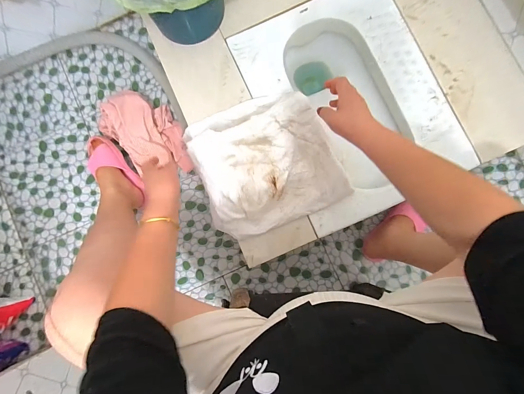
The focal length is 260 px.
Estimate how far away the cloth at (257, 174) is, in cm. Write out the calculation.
Endpoints: (203, 185), (327, 135)
Real size: about 30.1 cm
Size in pixels = sqrt((327 - 203)^2 + (185 - 135)^2) = 134 px
Depth = focal length * real size / size in pixels = 260 * 30.1 / 134 = 58.4 cm
